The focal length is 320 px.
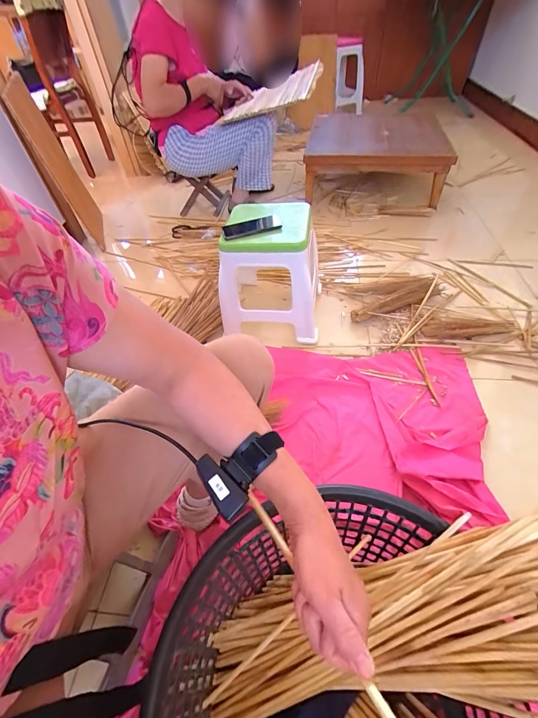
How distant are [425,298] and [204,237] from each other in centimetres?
97.4

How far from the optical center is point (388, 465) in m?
0.764

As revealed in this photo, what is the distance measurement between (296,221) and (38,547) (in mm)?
894

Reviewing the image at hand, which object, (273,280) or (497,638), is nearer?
(497,638)

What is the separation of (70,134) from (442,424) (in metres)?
2.462

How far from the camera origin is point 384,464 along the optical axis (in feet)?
2.518

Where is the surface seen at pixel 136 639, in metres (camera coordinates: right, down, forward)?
(-0.237, 0.504, 0.578)

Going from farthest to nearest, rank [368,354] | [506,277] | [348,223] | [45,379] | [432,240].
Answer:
[348,223], [432,240], [506,277], [368,354], [45,379]

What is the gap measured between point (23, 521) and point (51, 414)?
7.5cm

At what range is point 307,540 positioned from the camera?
0.961ft

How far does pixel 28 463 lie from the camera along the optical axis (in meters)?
0.226

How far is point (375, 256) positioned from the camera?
1.388 metres

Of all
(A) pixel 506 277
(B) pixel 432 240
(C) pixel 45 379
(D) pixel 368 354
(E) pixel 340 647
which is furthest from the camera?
(B) pixel 432 240

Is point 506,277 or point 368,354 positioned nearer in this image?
point 368,354

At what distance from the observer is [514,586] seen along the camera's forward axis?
393 mm

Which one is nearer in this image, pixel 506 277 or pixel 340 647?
pixel 340 647

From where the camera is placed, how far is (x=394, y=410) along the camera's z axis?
0.855 m

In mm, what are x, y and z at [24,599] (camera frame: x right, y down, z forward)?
(-192, 190, 254)

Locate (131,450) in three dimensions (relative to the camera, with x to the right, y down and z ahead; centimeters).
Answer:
(-18.6, 12.4, 43.7)

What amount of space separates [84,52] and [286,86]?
118.3 cm

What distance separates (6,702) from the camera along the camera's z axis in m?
0.291

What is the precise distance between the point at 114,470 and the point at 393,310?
96.6 cm

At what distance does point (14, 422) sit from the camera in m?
0.213
